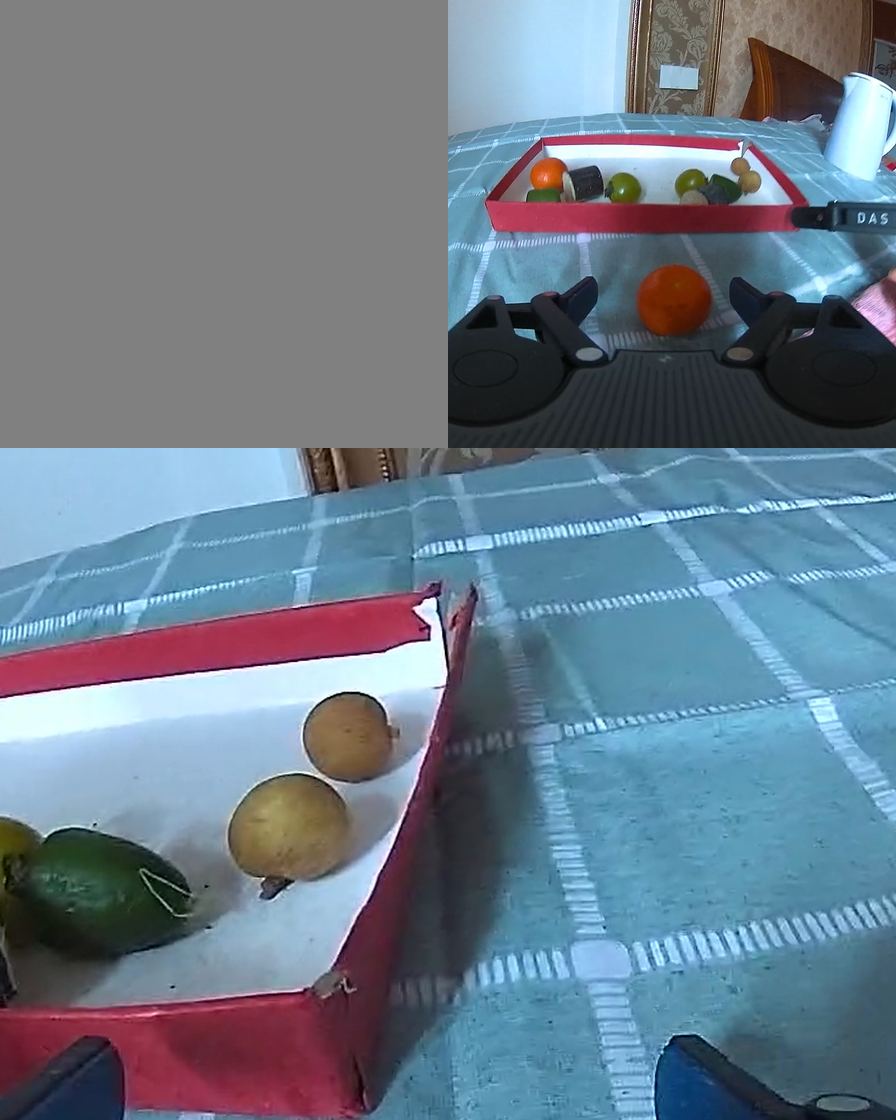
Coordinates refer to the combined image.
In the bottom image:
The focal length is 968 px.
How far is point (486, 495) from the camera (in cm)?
53.9
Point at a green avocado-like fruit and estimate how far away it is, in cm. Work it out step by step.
Position in the image: (105, 891)
Opposite edges: (83, 828), (120, 956)
Size in pixels = sqrt((120 - 83)^2 + (956 - 828)^2) = 133 px
True size: about 3.3 cm
Distance = focal length * true size / size in pixels = 968 * 3.3 / 133 = 24.0 cm
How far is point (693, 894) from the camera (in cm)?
21.7
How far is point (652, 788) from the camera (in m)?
0.26
